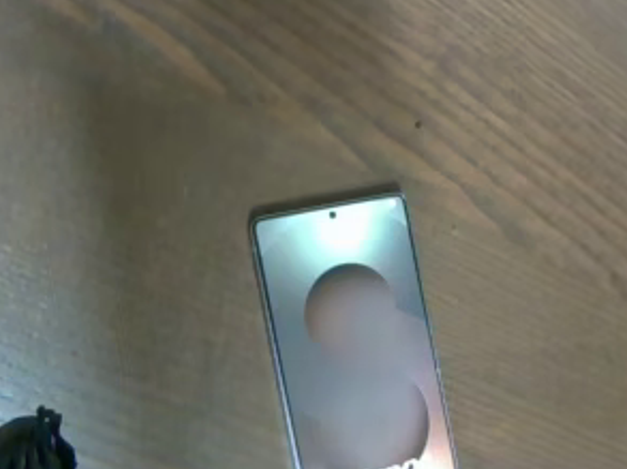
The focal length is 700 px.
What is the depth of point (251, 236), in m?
0.31
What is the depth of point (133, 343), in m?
0.29
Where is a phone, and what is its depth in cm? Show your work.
Pixel: (358, 375)
Endpoints: (282, 396), (437, 365)
Apparent size = √((437 - 282)² + (396 - 365)²) = 158 px
Physical size ≈ 7.7 cm
Distance = focal length · physical size / apparent size = 700 · 7.7 / 158 = 34.1 cm
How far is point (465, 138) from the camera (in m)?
0.38
